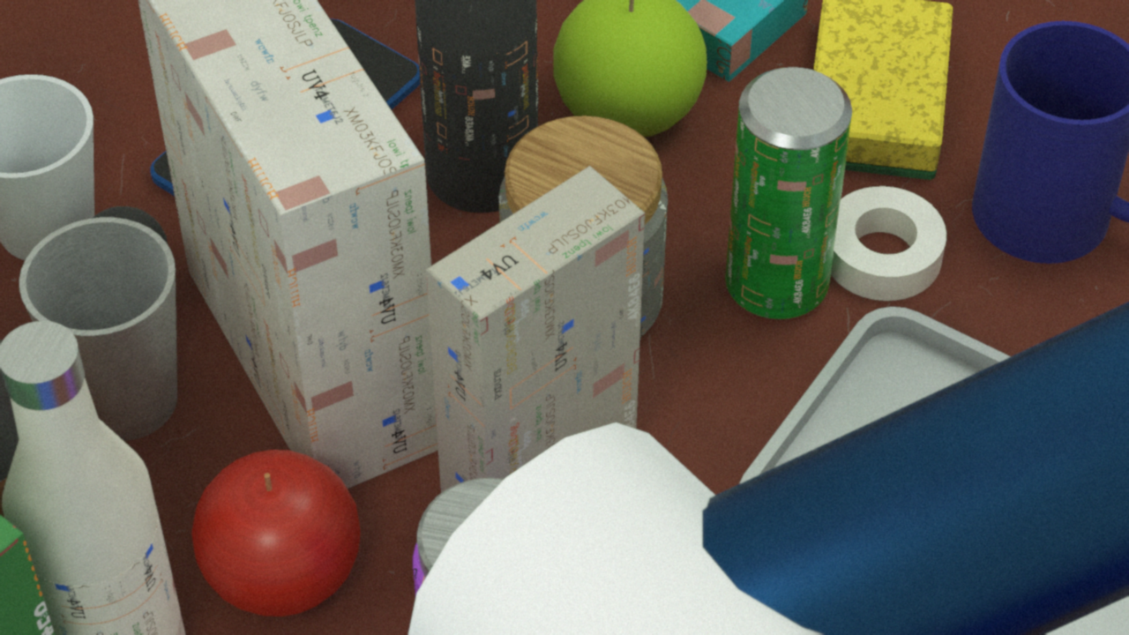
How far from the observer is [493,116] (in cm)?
120.9

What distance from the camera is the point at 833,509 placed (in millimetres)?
684

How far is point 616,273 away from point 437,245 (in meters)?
0.22

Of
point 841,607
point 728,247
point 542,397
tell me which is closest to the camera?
point 841,607

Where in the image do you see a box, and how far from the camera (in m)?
[537, 330], 1.030 m

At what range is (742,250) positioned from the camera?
118.7 centimetres

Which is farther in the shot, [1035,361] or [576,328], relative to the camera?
[576,328]

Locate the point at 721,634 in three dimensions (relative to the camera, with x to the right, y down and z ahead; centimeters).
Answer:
(4.3, 8.8, 66.9)

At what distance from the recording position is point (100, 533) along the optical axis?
96.3 centimetres

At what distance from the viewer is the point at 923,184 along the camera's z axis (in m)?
1.28

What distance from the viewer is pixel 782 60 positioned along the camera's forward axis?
1.33m

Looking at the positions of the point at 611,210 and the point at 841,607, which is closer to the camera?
the point at 841,607

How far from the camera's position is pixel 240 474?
1.08 meters

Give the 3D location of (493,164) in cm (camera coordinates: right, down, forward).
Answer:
(-3.6, -7.9, 123.6)

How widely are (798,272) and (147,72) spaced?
390mm

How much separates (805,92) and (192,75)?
0.948 feet

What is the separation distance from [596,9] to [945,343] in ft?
0.83

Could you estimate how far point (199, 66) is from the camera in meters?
1.04
